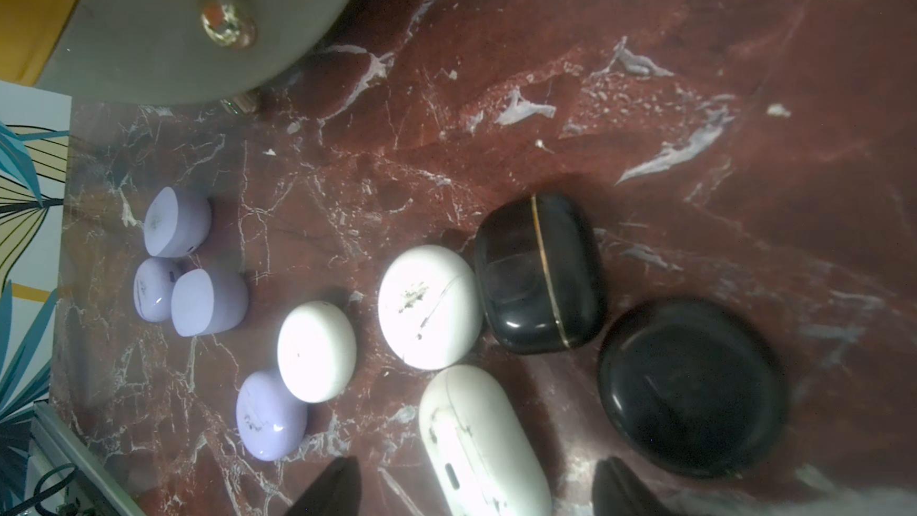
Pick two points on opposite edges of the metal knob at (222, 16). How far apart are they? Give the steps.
Real size: about 2.1 cm
Edge pixels: (200, 16), (252, 16)
Size in the image = 252 - 200 = 52 px
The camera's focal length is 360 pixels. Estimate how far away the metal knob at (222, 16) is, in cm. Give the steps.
Distance = focal length * real size / size in the image = 360 * 2.1 / 52 = 14.5 cm
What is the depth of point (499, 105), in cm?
15.4
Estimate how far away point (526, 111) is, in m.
0.148
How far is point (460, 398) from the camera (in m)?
0.135
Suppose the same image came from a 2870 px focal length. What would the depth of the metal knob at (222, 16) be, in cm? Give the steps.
Distance = focal length * real size / size in the image = 2870 * 2.1 / 52 = 115.9 cm
